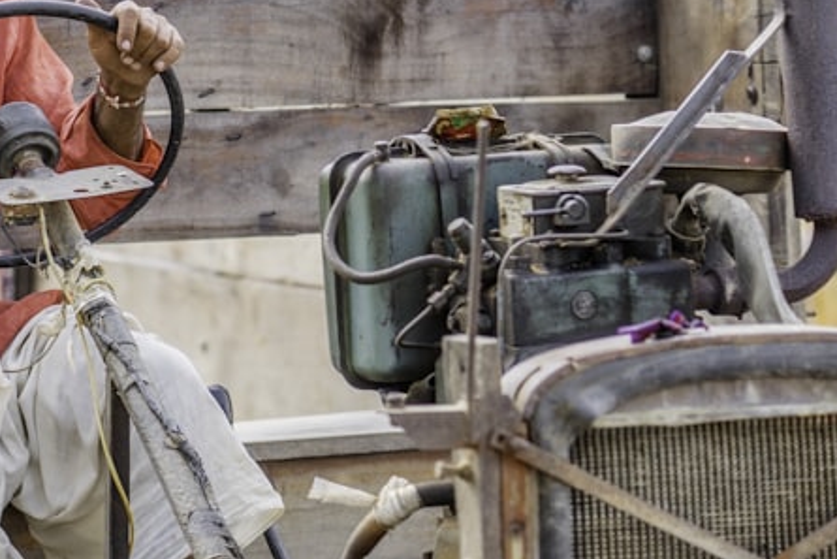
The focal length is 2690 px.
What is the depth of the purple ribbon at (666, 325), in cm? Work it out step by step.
Opposite edges: (622, 336), (700, 316)
True size ≈ 9.5 cm
Size in pixels = sqrt((700 - 622)^2 + (336 - 316)^2) = 81 px
Distance from the camera = focal length * true size / size in pixels = 2690 * 9.5 / 81 = 315.5 cm
